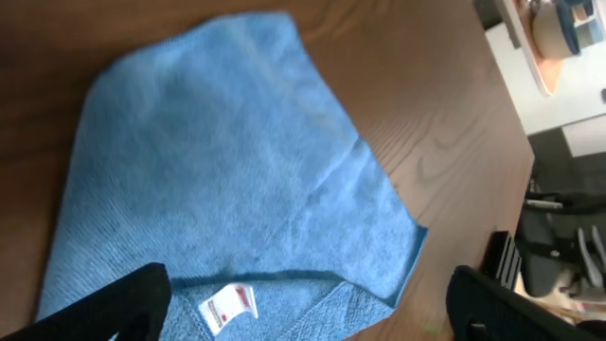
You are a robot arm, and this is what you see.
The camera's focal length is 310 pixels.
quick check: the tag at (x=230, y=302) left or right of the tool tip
left
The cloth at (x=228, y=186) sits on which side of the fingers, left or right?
left
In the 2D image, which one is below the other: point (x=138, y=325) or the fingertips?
point (x=138, y=325)
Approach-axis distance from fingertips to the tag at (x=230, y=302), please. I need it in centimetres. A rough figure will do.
~6 centimetres
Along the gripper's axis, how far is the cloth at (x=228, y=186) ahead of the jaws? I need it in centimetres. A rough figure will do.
~12 centimetres
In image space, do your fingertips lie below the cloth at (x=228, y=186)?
yes
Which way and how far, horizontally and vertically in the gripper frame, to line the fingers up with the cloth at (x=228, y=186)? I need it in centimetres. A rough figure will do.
5 centimetres left; 3 centimetres down
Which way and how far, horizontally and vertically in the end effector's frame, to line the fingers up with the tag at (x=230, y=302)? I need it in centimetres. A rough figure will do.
5 centimetres left; 8 centimetres down
